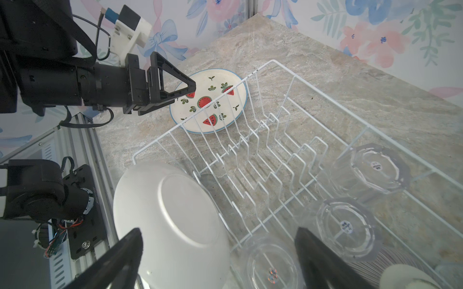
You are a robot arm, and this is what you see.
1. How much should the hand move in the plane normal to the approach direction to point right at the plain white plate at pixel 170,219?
0.054 meters to the left; 0.070 meters down
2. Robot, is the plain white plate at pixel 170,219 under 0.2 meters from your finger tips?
yes
